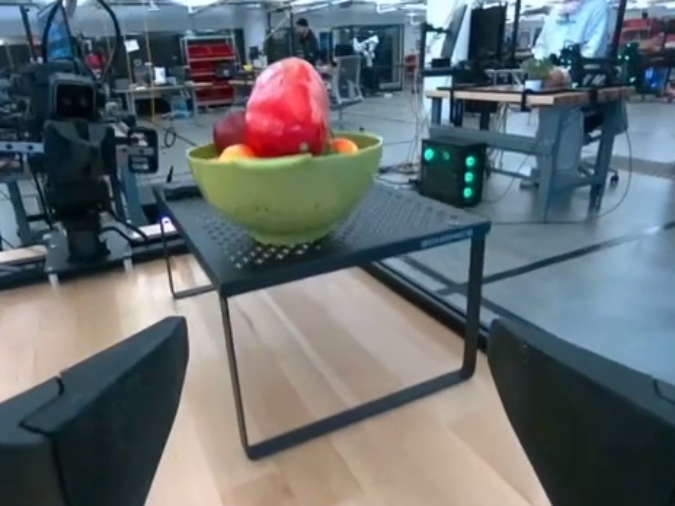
Prompt: Give the lateral move that would center the gripper on the lime-green handled bowl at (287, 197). Give it in centimeters. No need to be exact.
Response: left: 2 centimetres

Prompt: Along the gripper's forward direction, how far do the fingertips have left to the lime-green handled bowl? Give it in centimeters. No need to be exact.
Response: roughly 21 centimetres

Prompt: The big red fruit at (290, 103): offset from the fingertips, in the hand frame? Give it in centimeters. No need to be exact.
Response: left: 2 centimetres, then up: 4 centimetres, then forward: 23 centimetres

